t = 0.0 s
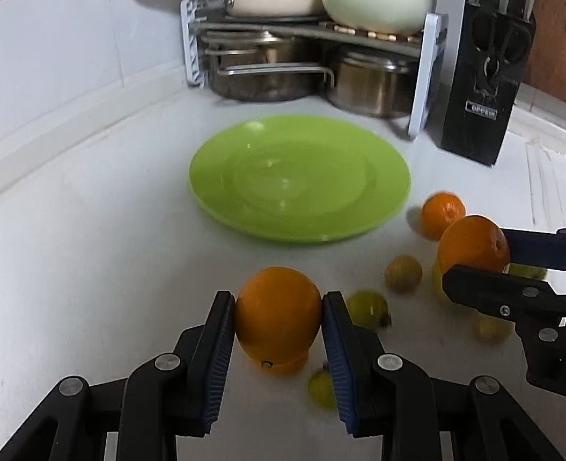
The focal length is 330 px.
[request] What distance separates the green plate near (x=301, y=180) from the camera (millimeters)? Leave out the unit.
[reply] 326
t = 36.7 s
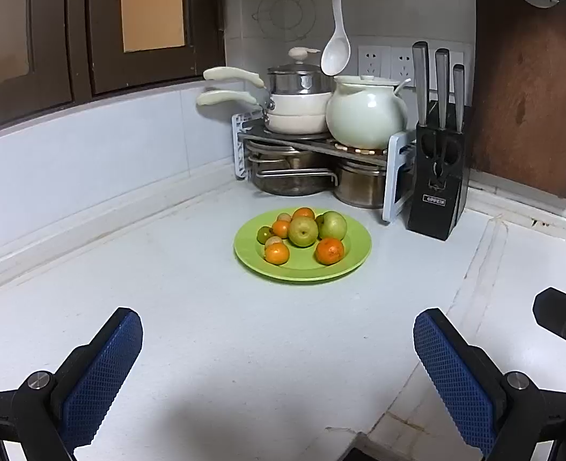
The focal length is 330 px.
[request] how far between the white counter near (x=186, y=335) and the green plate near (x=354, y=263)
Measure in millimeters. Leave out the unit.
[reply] 254
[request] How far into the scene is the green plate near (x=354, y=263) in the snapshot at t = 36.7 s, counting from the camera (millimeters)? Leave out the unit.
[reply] 469
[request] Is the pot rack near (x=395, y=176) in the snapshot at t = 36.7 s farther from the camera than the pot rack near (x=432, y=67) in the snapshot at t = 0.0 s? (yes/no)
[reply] Yes.
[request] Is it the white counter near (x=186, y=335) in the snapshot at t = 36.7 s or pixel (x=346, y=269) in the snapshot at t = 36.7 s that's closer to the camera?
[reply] white counter near (x=186, y=335) in the snapshot at t = 36.7 s
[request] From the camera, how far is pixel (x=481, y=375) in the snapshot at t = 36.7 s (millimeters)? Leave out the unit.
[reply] 70
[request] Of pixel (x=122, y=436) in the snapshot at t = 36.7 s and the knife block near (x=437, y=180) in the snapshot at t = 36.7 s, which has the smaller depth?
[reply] pixel (x=122, y=436) in the snapshot at t = 36.7 s
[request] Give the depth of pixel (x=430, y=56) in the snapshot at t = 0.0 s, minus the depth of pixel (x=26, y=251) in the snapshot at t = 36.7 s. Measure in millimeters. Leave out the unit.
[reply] -158
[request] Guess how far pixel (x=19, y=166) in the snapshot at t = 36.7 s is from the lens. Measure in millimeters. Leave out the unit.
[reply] 428
